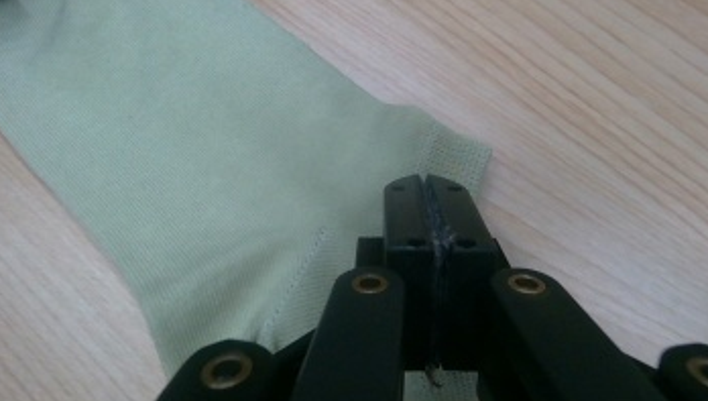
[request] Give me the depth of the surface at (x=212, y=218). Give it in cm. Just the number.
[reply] 10.0
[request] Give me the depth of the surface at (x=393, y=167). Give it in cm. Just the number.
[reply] 10.4
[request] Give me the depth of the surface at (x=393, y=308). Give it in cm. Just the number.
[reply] 6.6
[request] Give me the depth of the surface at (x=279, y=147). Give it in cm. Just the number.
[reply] 10.7
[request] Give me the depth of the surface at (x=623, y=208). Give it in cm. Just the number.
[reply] 11.7
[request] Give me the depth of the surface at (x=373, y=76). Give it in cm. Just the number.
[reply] 13.3
